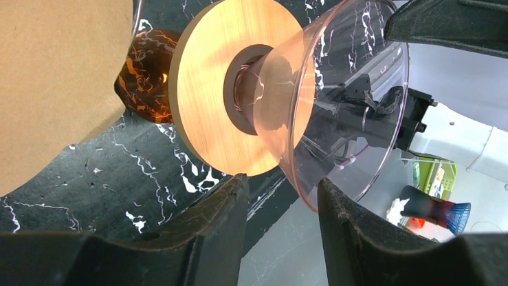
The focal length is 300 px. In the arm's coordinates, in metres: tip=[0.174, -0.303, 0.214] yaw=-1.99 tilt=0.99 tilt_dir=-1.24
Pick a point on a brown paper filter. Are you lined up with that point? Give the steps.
Brown paper filter: at (65, 25)
Going straight down, the gripper lands at: (214, 155)
Offset right in the picture ≈ -0.078 m
Offset up in the picture ≈ 0.066 m
Picture right, in the arm's axes = (cos(yaw), sin(yaw)) = (cos(-1.99), sin(-1.99)) = (-0.407, -0.913)
Picture up, in the arm's axes = (-sin(yaw), cos(yaw)) = (0.913, -0.407)
Move = offset right × picture right + offset up × picture up = -0.078 × (-0.407, -0.913) + 0.066 × (0.913, -0.407) = (0.092, 0.044) m
Goal = tip + move = (0.174, -0.303) + (0.092, 0.044) = (0.266, -0.259) m
Distance to move = √(0.092² + 0.044²) = 0.102 m
Lined up (within 0.02 m)? 0.102 ≥ 0.02, so no
